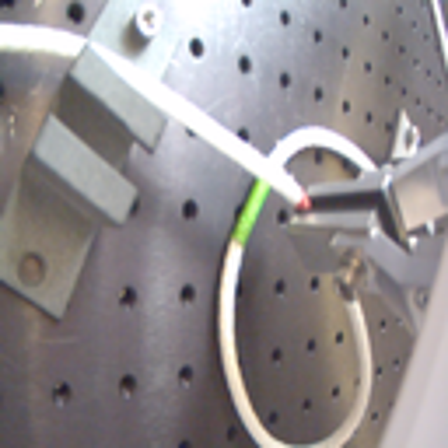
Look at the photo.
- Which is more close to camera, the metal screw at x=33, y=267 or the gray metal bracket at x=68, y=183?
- The gray metal bracket, I think.
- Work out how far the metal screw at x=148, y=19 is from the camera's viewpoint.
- Its depth is about 12 cm.
